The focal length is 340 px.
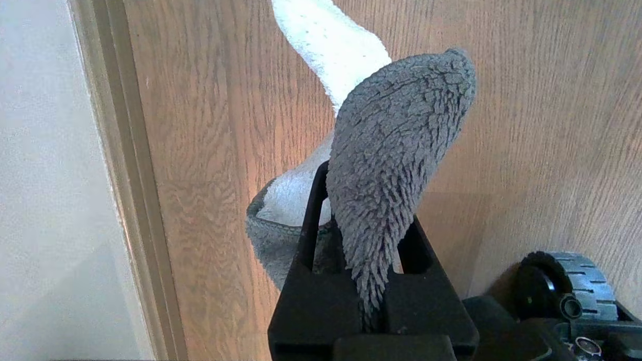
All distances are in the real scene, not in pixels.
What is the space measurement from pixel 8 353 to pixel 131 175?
0.820ft

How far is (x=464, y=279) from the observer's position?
1.785 ft

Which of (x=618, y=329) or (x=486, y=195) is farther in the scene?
(x=486, y=195)

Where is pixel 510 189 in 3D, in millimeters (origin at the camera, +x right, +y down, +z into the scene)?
(274, 14, 488)

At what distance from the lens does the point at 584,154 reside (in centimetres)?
46.3

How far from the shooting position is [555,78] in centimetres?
43.2

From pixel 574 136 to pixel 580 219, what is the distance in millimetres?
131

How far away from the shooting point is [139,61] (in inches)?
18.07

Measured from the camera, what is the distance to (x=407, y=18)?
0.42 m

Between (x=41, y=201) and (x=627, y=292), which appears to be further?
(x=627, y=292)

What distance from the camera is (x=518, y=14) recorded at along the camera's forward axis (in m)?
0.41

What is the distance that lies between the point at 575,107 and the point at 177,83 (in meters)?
0.53

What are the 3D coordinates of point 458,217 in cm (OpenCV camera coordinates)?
(20.6, 5.7, 50.8)

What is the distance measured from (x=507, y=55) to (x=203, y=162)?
1.440ft

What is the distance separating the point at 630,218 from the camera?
0.49m

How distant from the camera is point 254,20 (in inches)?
16.96
